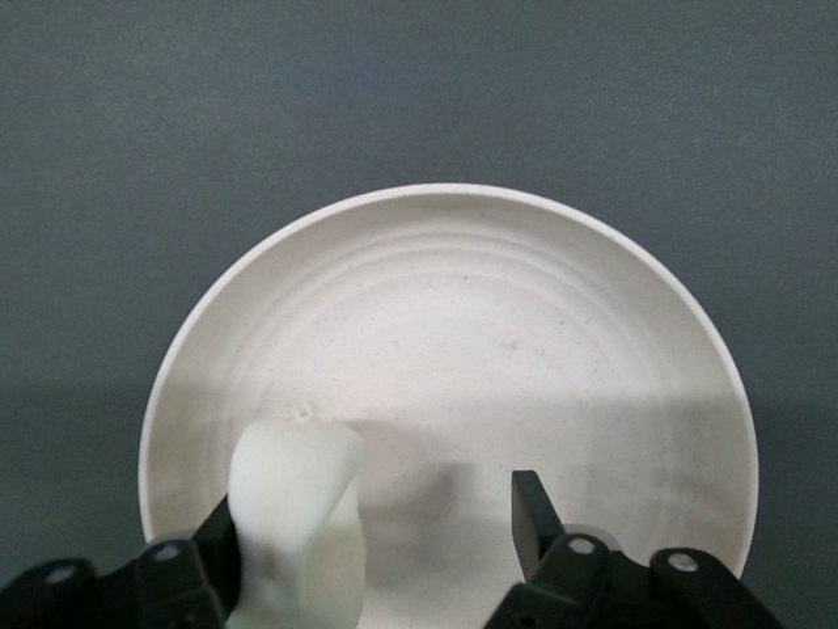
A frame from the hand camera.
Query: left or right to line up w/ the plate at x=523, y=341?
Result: right
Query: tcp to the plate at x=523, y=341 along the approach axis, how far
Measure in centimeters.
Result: 2.0
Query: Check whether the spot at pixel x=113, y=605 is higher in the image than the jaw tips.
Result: No.
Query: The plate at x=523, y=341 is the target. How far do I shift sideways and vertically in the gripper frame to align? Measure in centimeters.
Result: 4.6 right and 5.3 up
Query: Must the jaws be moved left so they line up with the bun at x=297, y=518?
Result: Yes.
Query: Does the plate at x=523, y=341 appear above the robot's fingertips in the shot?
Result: Yes.
